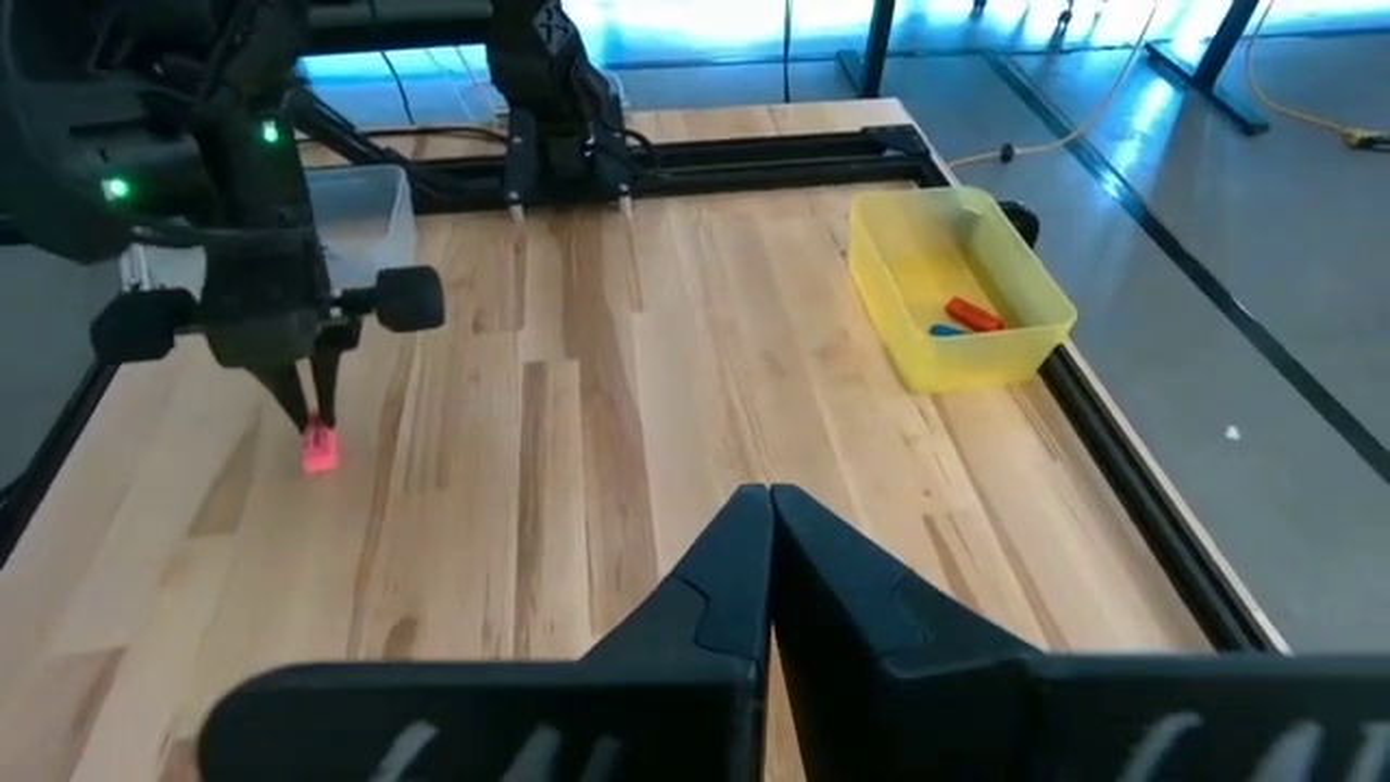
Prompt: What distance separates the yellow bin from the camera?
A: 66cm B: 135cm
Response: A

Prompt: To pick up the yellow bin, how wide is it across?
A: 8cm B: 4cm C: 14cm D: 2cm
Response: C

